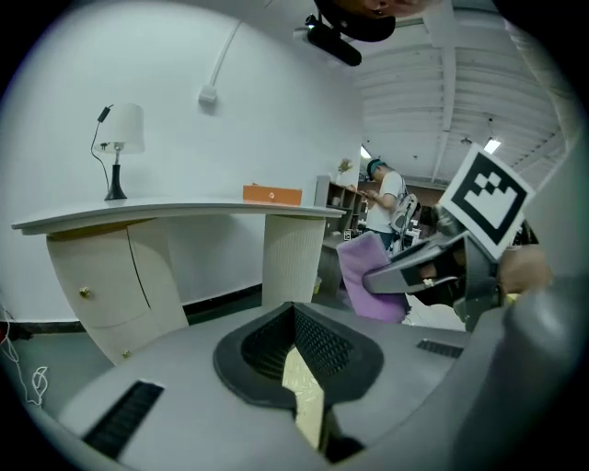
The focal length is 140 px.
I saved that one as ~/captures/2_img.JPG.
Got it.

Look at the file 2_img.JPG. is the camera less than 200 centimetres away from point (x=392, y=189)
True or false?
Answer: True.
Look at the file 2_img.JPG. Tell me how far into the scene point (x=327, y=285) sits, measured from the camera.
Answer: Approximately 130.0 centimetres.
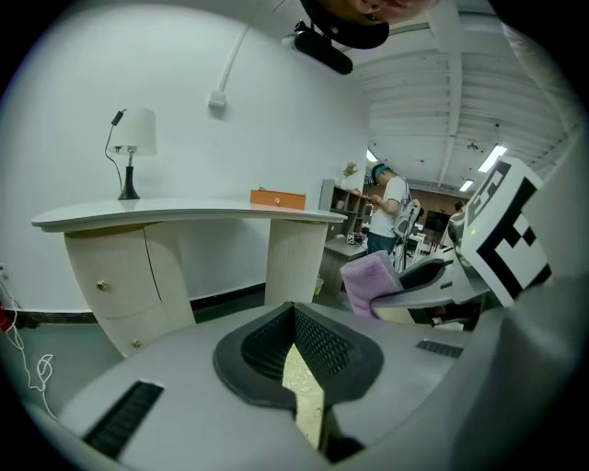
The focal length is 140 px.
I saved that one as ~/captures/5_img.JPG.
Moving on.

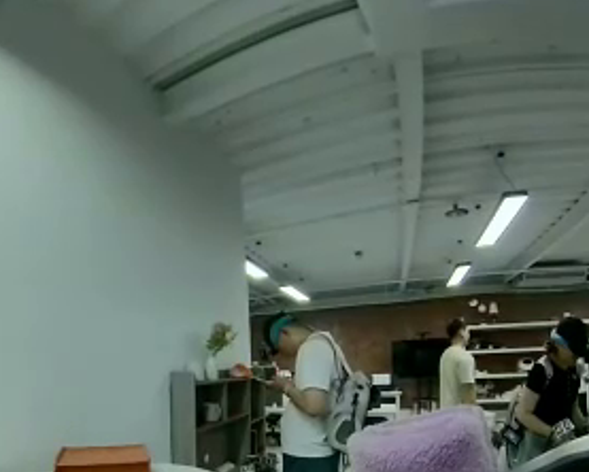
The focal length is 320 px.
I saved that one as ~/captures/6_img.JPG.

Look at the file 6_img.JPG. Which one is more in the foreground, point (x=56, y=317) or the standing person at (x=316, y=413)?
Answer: Point (x=56, y=317).
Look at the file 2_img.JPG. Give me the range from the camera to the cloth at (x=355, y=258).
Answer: Approximately 16.4 centimetres.
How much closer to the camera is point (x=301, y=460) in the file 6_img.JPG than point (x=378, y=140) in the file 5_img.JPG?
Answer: 122.7 centimetres.
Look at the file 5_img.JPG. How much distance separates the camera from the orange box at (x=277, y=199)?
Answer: Approximately 57.0 centimetres.
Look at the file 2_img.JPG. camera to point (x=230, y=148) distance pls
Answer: Approximately 70.6 centimetres.
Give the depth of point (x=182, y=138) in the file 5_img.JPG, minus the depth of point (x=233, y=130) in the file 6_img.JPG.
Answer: -177.6 centimetres.
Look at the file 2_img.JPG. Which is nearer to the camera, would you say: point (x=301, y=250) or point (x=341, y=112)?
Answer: Point (x=301, y=250).
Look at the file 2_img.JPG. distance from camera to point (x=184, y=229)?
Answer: Approximately 64.8 centimetres.
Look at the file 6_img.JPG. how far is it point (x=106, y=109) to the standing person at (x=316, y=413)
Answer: Approximately 165.8 centimetres.
